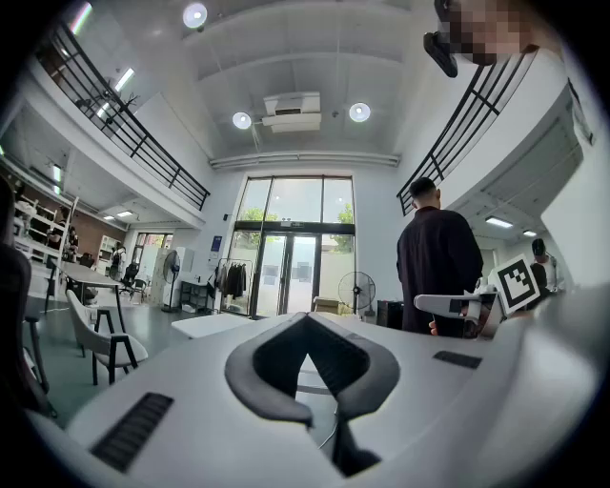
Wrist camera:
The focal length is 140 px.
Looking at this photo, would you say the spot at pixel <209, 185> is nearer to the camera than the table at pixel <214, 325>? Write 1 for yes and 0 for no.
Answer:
0
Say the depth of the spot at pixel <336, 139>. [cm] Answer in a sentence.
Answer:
Relative to the camera, the spot at pixel <336, 139> sits at a depth of 401.2 centimeters.
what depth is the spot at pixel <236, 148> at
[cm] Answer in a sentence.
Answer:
The range from the camera to the spot at pixel <236, 148> is 430.8 centimeters.
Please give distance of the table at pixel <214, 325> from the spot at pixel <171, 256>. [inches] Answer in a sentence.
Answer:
The actual distance between the table at pixel <214, 325> and the spot at pixel <171, 256> is close to 142.5 inches.
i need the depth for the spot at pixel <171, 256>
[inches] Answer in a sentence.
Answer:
Along the camera's viewing axis, the spot at pixel <171, 256> is 116.5 inches out.
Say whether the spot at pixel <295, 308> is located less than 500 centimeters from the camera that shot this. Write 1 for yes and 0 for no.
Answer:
1
